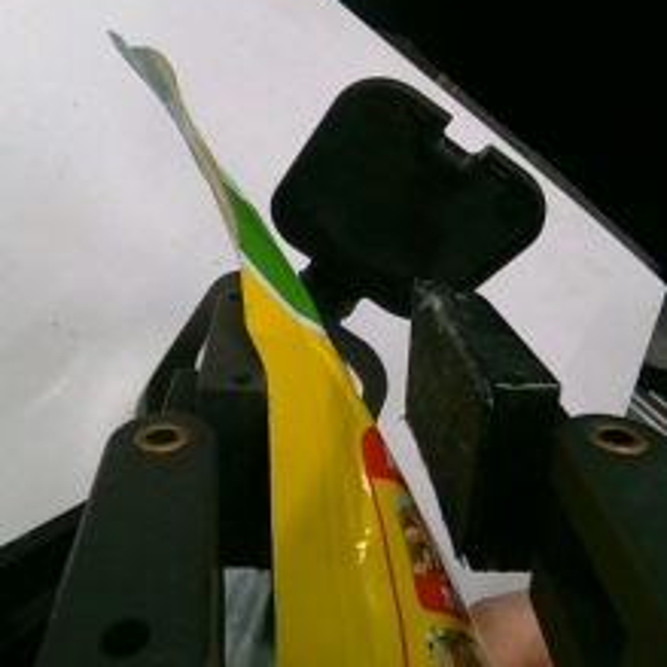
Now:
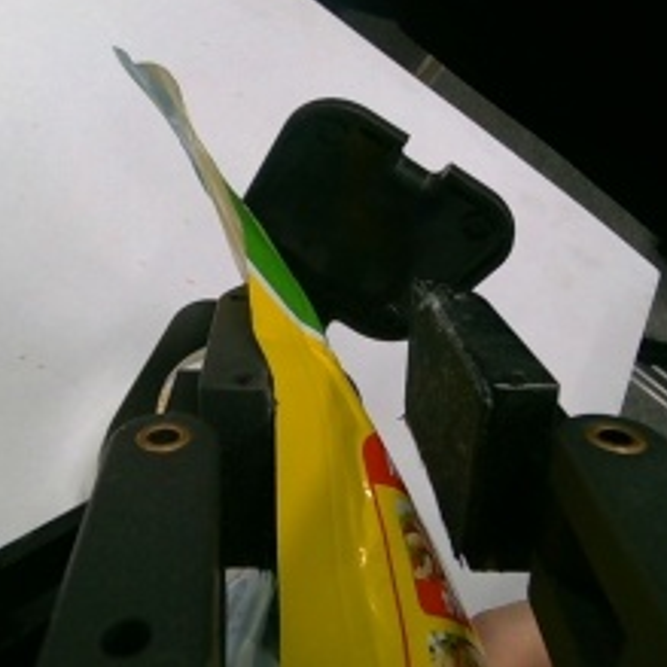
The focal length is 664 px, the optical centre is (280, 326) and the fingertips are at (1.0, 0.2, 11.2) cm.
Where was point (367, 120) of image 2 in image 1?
[413, 99]
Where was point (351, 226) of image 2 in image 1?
[389, 204]
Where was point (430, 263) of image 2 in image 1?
[459, 244]
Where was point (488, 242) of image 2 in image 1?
[520, 223]
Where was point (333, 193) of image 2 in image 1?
[375, 170]
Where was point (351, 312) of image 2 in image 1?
[382, 290]
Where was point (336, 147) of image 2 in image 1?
[381, 125]
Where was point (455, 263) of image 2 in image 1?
[484, 243]
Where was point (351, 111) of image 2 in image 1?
[399, 89]
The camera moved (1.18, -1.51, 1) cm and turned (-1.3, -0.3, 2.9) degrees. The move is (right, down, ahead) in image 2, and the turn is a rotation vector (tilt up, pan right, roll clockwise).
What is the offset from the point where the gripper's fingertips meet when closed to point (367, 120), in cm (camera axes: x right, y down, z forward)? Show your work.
Match in image 1: (413, 99)
Lens distortion: small
Corrected for the turn = (413, 99) rotated by (1.3, 0.3, -2.9) degrees = (406, 75)
Parallax in y = 75 - 120 = -45 px
Pixels from centre = 75 - 326 = -251 px
Depth = (focal length · move down - pixels from centre · move ahead) / parallax = (664 · (-1.51) - (-251) · 1) / (-45) = (-1002.64 - (-251)) / (-45) = -751.64 / (-45) = 16.7 cm
Right of the camera = (x - centre x) · depth / focal length = (367 - 280) · 16.7 / 664 = 2.2 cm
Down from the camera = (y - centre y) · depth / focal length = (120 - 326) · 16.7 / 664 = -5.2 cm
Offset = (right, down, depth) - fingertips = (2.2, -5.2, 16.7) - (1.0, 0.2, 11.2) = (1.2, -5.4, 5.5) cm
Between the fingers? no
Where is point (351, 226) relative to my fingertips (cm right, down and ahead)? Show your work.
Match in image 1: (389, 204)
Lens distortion: small
Corrected for the turn = (389, 204) rotated by (1.3, 0.3, -2.9) degrees = (386, 183)
Parallax in y = 183 - 226 = -43 px
Pixels from centre = 183 - 326 = -143 px
Depth = (focal length · move down - pixels from centre · move ahead) / parallax = (664 · (-1.51) - (-143) · 1) / (-43) = (-1002.64 - (-143)) / (-43) = -859.64 / (-43) = 20.0 cm
Right of the camera = (x - centre x) · depth / focal length = (351 - 280) · 20.0 / 664 = 2.1 cm
Down from the camera = (y - centre y) · depth / focal length = (226 - 326) · 20.0 / 664 = -3.0 cm
Offset = (right, down, depth) - fingertips = (2.1, -3.0, 20.0) - (1.0, 0.2, 11.2) = (1.1, -3.2, 8.8) cm
Between the fingers? no
